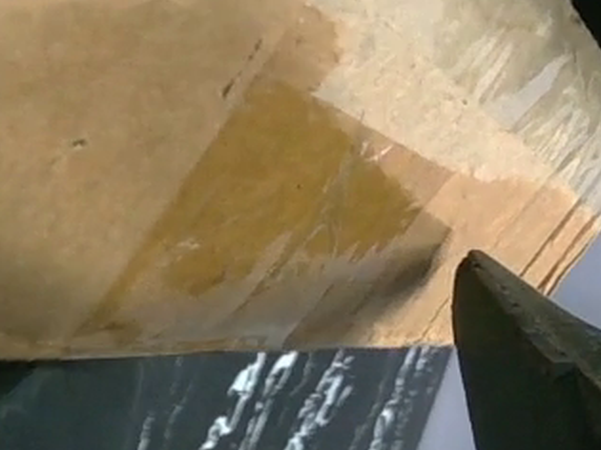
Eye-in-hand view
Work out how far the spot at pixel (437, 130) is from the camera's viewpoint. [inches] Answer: ~4.5 in
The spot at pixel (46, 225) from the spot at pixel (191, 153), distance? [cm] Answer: ~1.5 cm
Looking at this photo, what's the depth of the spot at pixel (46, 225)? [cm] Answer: ~7.2 cm
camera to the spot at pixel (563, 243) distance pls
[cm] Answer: ~20.5 cm
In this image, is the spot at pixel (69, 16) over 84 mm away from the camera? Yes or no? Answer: no
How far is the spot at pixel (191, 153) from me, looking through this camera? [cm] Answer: ~7.9 cm
